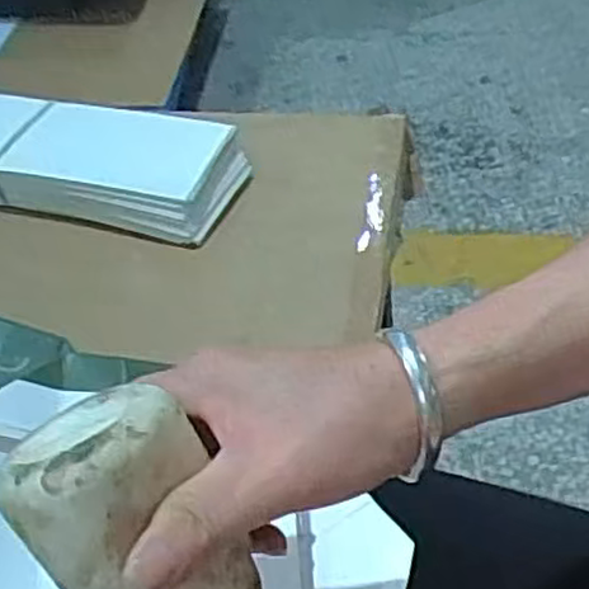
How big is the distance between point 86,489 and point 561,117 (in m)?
1.967

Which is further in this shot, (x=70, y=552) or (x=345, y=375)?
(x=345, y=375)

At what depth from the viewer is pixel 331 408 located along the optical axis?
0.954ft

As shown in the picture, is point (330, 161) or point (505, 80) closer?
point (330, 161)

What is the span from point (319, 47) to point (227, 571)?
205.5 centimetres

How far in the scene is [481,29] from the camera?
2.328 m

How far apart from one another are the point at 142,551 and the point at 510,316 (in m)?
0.149

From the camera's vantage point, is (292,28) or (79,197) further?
(292,28)

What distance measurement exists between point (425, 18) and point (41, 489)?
2255 mm

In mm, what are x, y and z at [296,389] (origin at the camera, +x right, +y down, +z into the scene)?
(1, 32, 293)

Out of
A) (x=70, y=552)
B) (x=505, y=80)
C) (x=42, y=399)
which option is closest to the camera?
(x=70, y=552)

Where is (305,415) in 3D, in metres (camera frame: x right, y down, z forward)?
(0.004, 0.040, 0.288)

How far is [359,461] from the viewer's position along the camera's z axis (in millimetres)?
289

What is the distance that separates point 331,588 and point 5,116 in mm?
439

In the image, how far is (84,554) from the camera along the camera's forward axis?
10.23 inches

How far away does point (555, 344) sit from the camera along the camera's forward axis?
30.8cm

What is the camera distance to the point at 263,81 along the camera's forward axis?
82.76 inches

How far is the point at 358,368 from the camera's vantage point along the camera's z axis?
11.88 inches

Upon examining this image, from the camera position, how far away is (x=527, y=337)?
0.306 m

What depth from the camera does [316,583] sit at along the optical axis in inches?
16.23

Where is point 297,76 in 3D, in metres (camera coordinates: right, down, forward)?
(0.007, -0.511, 2.116)

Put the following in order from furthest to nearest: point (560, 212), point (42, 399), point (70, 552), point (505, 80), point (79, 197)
point (505, 80) > point (560, 212) > point (79, 197) > point (42, 399) > point (70, 552)

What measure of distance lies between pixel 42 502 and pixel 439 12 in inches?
90.44
